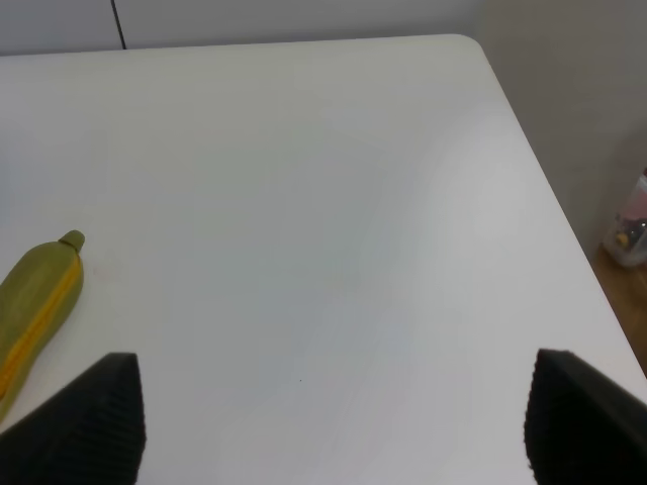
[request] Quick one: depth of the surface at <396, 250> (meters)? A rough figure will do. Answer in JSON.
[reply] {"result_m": 0.51}
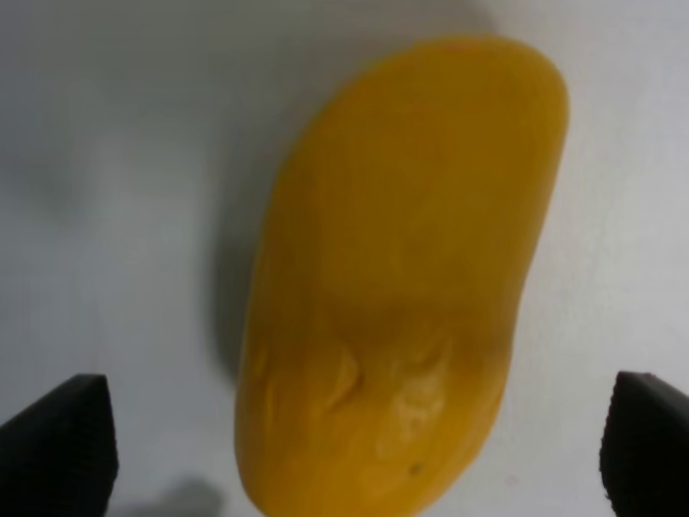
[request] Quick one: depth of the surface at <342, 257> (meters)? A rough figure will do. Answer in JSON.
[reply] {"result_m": 0.12}
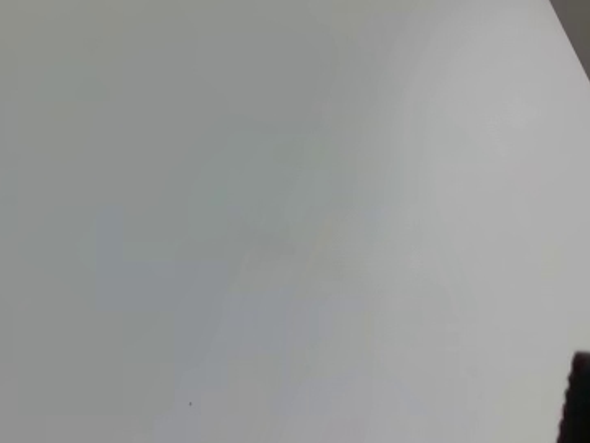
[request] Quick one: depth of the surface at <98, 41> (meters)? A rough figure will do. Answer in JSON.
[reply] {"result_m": 0.57}
